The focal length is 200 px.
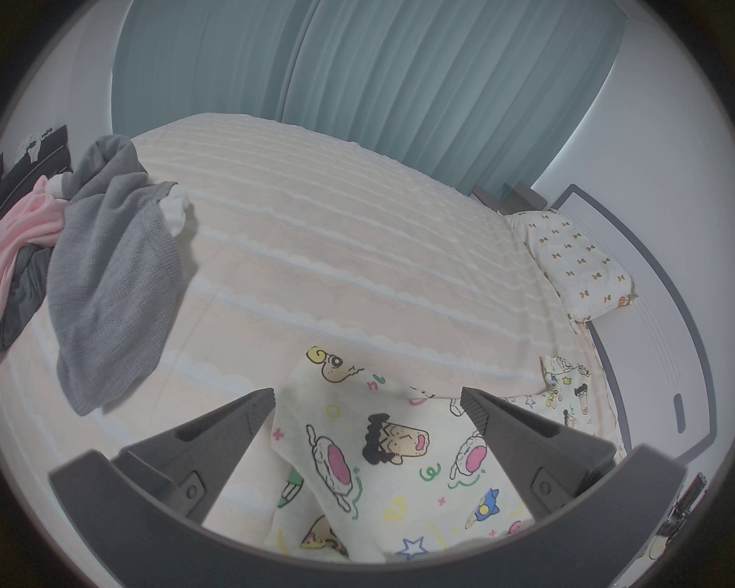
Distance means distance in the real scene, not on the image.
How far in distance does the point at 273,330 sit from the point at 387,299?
137 mm

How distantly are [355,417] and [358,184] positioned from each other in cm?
47.8

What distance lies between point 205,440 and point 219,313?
0.503 feet

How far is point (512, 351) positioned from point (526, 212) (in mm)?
975

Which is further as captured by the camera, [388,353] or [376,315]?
[376,315]

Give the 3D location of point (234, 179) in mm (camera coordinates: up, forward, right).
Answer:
(215, 299, -246)

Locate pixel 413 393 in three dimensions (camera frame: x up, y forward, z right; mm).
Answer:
(-93, 171, 44)

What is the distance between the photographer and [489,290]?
0.36 metres

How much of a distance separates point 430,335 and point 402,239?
193 millimetres

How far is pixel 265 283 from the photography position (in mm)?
199

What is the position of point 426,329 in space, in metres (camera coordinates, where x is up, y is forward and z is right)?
(-0.043, 0.239, 0.075)

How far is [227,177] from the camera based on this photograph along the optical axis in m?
0.30

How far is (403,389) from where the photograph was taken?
167 millimetres

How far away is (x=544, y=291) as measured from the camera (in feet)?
1.67

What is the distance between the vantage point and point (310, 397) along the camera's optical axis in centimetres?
13.9

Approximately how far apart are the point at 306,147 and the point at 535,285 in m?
0.84

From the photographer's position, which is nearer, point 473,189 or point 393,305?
point 393,305

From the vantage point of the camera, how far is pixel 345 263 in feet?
0.86

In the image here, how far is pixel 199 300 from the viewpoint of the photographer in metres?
0.16

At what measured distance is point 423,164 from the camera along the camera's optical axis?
107.1 cm

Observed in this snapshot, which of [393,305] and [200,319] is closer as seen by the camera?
[200,319]

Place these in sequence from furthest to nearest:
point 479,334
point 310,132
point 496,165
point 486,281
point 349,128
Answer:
point 496,165
point 349,128
point 310,132
point 486,281
point 479,334

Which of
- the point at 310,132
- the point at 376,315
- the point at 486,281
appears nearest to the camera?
the point at 376,315
